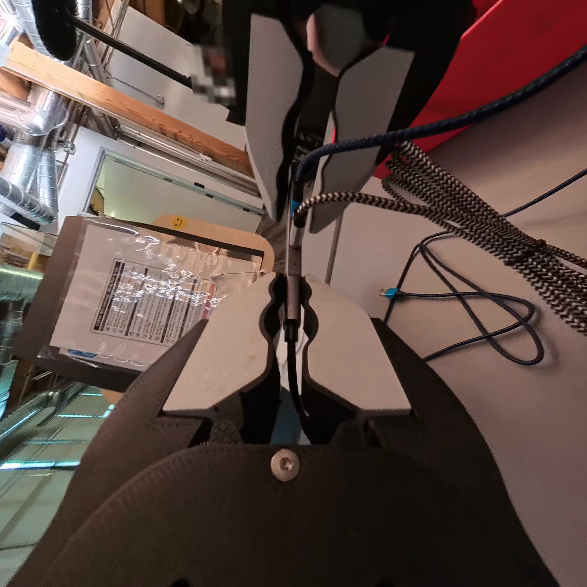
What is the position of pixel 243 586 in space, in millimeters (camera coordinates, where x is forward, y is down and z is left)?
(37, 44, 7)

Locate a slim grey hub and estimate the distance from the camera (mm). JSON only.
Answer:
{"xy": [293, 301], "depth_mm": 119}

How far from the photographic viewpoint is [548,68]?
8.52 inches

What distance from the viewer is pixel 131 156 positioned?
3514 mm

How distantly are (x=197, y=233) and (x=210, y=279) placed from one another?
8.9cm

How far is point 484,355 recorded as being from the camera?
0.737 ft

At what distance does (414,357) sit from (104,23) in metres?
5.975

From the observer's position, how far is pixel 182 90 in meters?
4.392

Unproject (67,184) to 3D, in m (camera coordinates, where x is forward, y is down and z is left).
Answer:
(3.179, -1.403, 2.914)

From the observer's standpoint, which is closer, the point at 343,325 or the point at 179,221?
the point at 343,325

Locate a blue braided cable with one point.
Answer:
(349, 144)

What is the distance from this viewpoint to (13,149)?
2450 millimetres

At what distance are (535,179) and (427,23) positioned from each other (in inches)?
8.49

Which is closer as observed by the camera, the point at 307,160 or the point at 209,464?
the point at 209,464

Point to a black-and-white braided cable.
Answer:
(349, 195)

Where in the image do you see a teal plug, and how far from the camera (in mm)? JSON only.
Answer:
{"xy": [390, 293], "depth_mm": 326}

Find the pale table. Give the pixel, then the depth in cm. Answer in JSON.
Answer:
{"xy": [538, 452], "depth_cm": 17.9}

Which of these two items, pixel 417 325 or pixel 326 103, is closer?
pixel 417 325

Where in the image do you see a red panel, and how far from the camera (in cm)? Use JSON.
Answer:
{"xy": [508, 63], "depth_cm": 21.6}

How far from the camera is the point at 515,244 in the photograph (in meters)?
0.115

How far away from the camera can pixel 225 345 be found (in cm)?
8.3

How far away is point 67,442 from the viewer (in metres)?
4.520

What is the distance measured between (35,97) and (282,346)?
11.324ft
